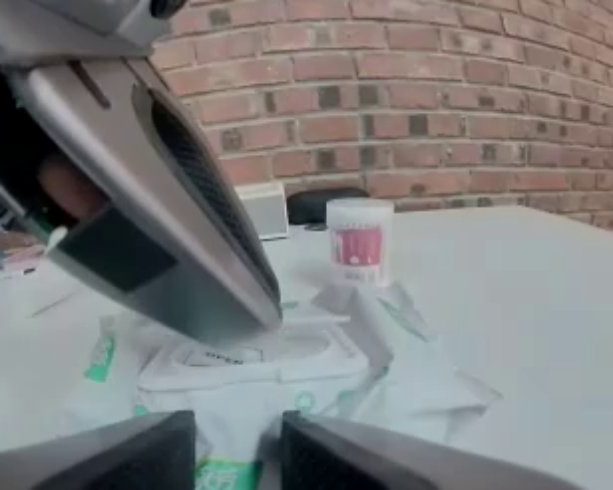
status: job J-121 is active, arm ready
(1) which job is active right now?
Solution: job J-121
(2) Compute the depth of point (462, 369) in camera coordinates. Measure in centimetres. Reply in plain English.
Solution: That's 16.6 cm.
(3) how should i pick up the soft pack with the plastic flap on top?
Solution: grip it gently by its sides so you don't crush it or pop the flap open.
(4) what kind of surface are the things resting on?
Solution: a white tabletop
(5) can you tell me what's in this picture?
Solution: a pack of wipes with a plastic flip lid sits on a white table in front of a brick wall, with a white tub with a pink label behind it and a grey device looming in at the upper left.
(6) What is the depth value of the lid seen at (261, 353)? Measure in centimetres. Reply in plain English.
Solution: That's 12.2 cm.
